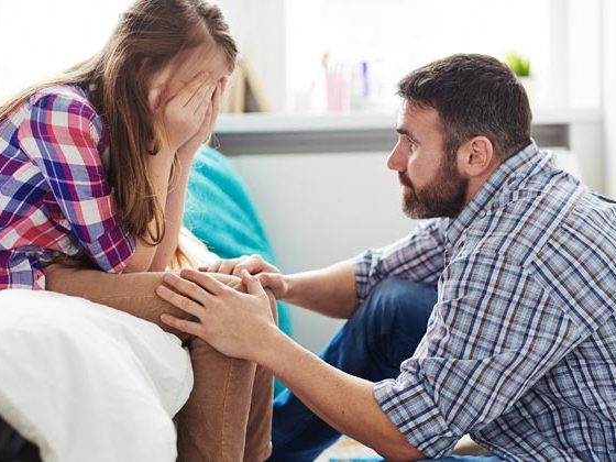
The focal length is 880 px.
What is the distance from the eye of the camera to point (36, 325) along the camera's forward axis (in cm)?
89

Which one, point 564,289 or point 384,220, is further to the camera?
point 384,220

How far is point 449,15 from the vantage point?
2.70 metres

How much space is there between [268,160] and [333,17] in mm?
622

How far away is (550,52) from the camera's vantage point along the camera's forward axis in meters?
2.60

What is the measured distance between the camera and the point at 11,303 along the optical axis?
3.15 feet

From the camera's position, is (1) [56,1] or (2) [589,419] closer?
(2) [589,419]

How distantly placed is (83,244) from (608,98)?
60.6 inches

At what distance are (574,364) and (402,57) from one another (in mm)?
1647

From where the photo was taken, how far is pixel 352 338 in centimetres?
165

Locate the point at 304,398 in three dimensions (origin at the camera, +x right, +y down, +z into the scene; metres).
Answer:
(-0.01, 0.24, 1.28)

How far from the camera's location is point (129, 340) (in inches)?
40.6

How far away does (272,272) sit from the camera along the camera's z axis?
5.16 feet

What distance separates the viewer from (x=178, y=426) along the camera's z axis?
1.19 metres

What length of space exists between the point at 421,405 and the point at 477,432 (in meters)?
0.17

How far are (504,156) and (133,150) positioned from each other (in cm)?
57

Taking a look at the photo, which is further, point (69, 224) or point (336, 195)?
point (336, 195)

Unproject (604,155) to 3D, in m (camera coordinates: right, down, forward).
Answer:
(0.80, -0.20, 2.37)

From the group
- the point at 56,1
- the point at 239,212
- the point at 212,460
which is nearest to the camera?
the point at 212,460

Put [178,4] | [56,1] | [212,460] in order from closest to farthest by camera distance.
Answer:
1. [212,460]
2. [178,4]
3. [56,1]

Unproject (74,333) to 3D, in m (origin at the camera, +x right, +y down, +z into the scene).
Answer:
(-0.24, 0.11, 0.90)

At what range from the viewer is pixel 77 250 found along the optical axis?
139cm

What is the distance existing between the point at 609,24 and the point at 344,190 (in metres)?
0.81
